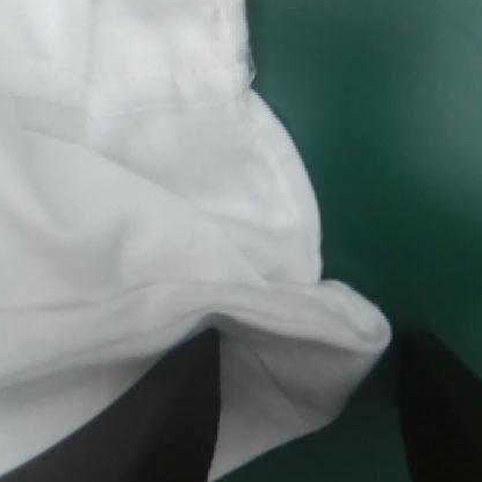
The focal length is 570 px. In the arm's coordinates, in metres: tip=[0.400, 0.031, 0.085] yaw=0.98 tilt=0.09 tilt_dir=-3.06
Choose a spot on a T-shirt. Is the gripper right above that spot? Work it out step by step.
T-shirt: pixel (108, 201)
Where the gripper would land: (310, 372)
Gap right in the picture ≈ -0.040 m
Gap up in the picture ≈ 0.037 m
Picture right, in the arm's axes = (cos(yaw), sin(yaw)) = (cos(0.98), sin(0.98)) = (0.557, 0.830)
Picture up, in the arm's axes = (-sin(yaw), cos(yaw)) = (-0.830, 0.557)
Move = gap right * picture right + gap up * picture up = -0.040 * (0.557, 0.830) + 0.037 * (-0.830, 0.557) = (-0.053, -0.013) m
New position = tip + move = (0.400, 0.031) + (-0.053, -0.013) = (0.347, 0.018) m
Length of the move = sqrt((-0.053)^2 + (-0.013)^2) = 0.055 m
Lined up (within 0.02 m)? 0.055 >= 0.02, so no
